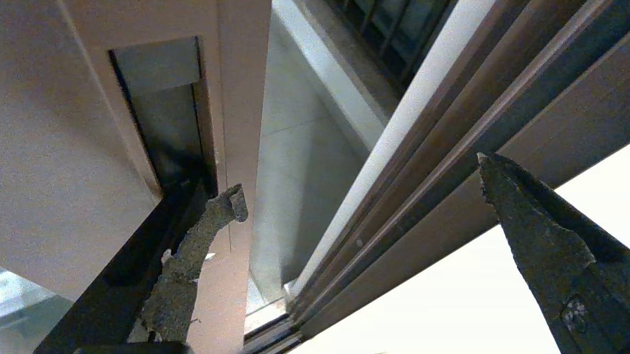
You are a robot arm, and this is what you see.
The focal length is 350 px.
As far as I can tell, the spot at pixel x=379, y=39 is 4.1 ft from the camera.
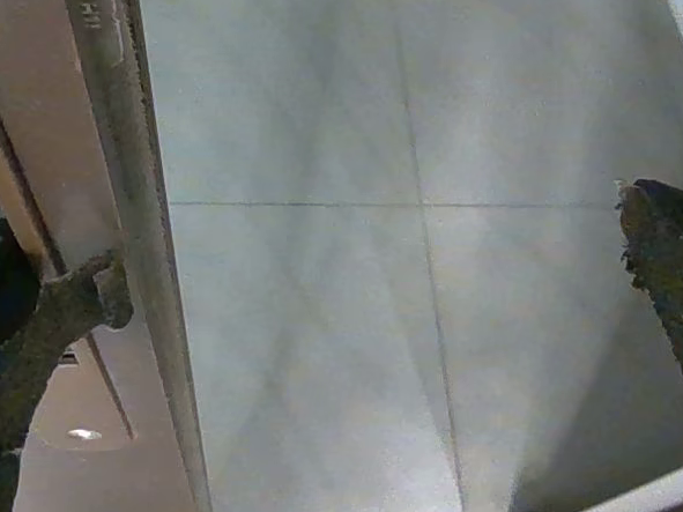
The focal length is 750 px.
As far as I can tell, the spot at pixel x=431, y=380 is 4.0 ft from the camera.
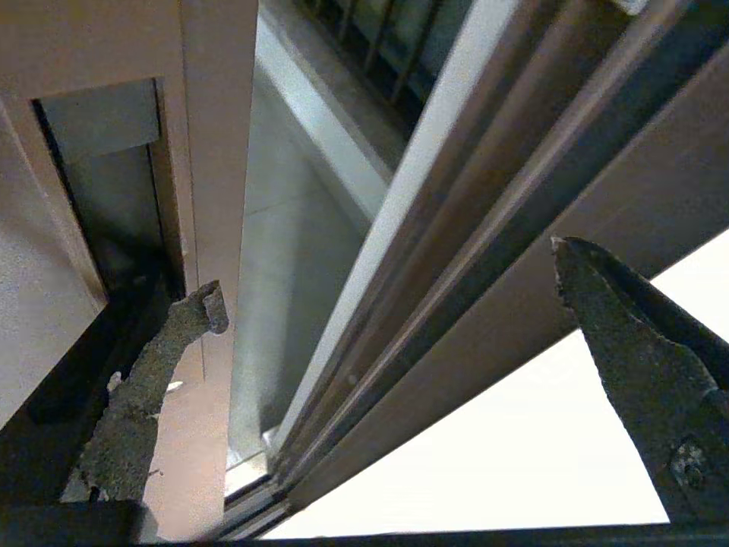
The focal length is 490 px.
As far as I can tell, the spot at pixel x=341, y=422 is 2.0 ft from the camera.
